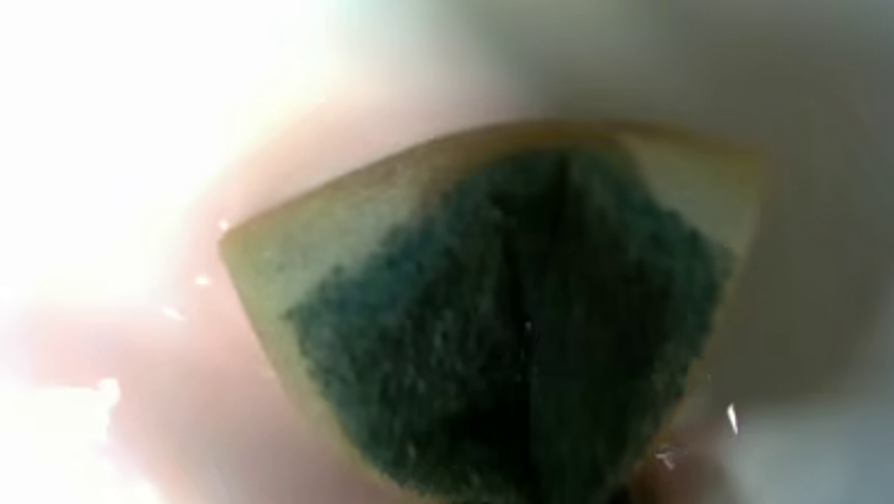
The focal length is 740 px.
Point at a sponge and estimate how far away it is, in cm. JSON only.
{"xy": [484, 289], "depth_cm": 7.8}
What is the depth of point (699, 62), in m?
0.089
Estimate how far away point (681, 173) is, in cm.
9.1
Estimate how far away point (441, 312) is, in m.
0.078
